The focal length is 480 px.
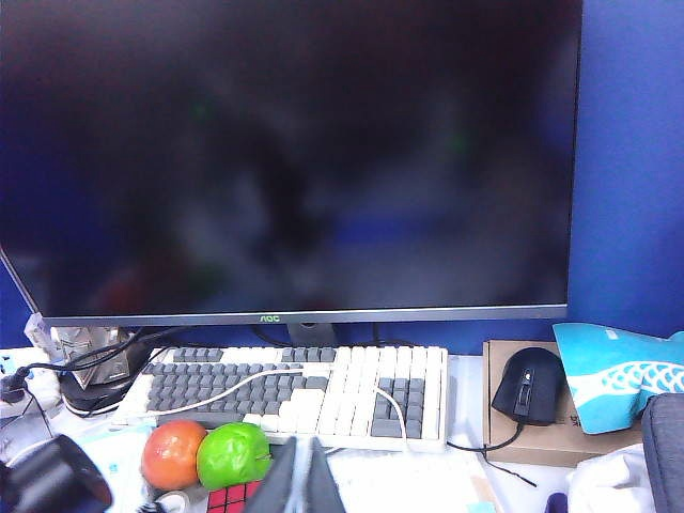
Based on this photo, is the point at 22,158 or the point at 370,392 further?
the point at 370,392

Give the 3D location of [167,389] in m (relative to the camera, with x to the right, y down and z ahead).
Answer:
(-0.248, 0.184, 0.668)

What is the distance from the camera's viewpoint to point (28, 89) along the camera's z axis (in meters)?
0.45

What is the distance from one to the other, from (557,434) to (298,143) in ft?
1.33

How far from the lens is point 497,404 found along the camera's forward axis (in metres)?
0.55

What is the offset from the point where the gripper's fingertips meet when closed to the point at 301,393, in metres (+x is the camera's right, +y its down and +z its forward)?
(-0.050, 0.139, 0.520)

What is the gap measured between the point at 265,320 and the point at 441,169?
264mm

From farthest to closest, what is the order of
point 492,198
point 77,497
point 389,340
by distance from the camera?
point 389,340
point 492,198
point 77,497

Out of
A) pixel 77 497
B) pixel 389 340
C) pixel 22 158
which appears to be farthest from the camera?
pixel 389 340

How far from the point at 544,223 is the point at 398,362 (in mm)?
274

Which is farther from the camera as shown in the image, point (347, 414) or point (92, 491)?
point (347, 414)

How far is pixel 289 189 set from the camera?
45.9 cm

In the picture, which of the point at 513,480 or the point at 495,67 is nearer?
the point at 495,67

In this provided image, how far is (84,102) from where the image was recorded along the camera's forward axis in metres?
0.45

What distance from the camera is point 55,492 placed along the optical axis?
338mm

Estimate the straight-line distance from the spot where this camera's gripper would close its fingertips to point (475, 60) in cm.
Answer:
35.0

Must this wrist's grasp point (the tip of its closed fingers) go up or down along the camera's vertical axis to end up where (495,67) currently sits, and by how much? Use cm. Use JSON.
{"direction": "up", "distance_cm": 18.0}

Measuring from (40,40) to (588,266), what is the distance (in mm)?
609

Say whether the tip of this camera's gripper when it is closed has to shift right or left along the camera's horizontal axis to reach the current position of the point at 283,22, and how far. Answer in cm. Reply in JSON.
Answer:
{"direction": "left", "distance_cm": 4.1}

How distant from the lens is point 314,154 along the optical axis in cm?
43.5

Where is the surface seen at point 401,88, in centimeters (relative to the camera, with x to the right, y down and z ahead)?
(4.3, -13.4, 39.2)

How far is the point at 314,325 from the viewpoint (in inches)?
26.35

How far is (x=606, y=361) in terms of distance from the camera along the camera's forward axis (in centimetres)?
53.8

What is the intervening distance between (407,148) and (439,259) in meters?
0.12

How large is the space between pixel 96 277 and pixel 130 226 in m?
0.10

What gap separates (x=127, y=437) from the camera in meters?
0.60

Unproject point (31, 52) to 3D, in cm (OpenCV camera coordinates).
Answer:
(-28.1, -17.9, 43.1)
